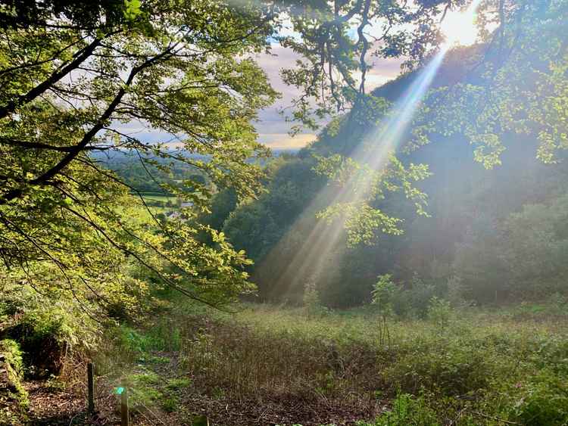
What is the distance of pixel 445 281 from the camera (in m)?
27.2

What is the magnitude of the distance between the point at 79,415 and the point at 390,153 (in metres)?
6.65

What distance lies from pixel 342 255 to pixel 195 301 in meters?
15.3

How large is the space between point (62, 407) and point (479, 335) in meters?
10.1

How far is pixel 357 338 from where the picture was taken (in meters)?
10.8

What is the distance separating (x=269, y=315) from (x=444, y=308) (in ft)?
31.0

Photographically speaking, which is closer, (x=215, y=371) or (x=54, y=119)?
(x=54, y=119)

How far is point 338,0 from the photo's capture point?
471 cm

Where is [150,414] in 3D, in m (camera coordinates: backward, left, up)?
(-6.02, 2.24, -3.38)

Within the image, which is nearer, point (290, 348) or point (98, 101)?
point (98, 101)

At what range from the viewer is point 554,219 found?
78.1ft

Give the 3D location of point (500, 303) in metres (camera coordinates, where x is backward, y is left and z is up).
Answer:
(-23.55, -14.24, -5.91)

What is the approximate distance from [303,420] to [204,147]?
4658mm

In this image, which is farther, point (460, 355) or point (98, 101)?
point (460, 355)

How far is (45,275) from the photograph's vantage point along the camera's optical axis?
5613 mm

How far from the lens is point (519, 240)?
81.9 ft

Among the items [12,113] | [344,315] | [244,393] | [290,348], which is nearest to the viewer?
[12,113]

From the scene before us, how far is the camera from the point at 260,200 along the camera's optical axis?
127 ft

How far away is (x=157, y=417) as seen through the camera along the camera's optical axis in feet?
18.1

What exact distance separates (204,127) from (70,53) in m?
1.74

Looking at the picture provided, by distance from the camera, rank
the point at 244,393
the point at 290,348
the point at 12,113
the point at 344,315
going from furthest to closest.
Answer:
1. the point at 344,315
2. the point at 290,348
3. the point at 244,393
4. the point at 12,113

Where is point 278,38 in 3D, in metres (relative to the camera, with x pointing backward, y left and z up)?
(-4.98, 0.08, 2.42)

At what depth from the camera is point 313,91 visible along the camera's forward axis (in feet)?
18.5
